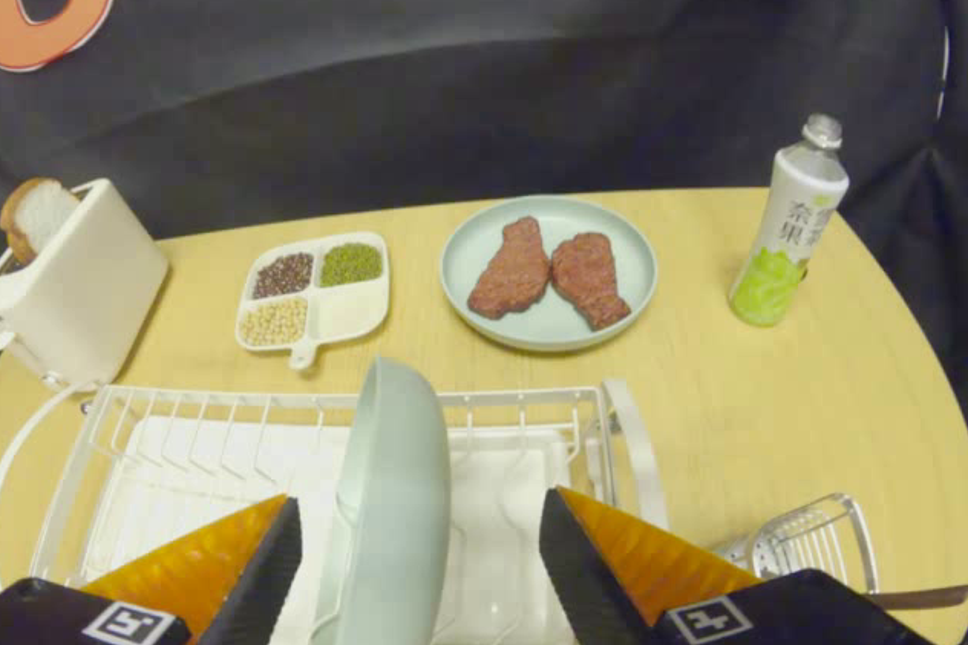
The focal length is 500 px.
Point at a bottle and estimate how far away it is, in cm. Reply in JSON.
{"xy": [811, 178], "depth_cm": 25.5}
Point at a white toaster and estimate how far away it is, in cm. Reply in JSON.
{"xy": [62, 308], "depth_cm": 36.7}
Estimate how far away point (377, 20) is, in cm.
48.3
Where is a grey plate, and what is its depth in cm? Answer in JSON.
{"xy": [546, 328], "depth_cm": 42.5}
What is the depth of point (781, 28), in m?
0.419
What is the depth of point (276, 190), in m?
0.676
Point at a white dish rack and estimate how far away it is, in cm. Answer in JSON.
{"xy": [184, 454], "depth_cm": 36.2}
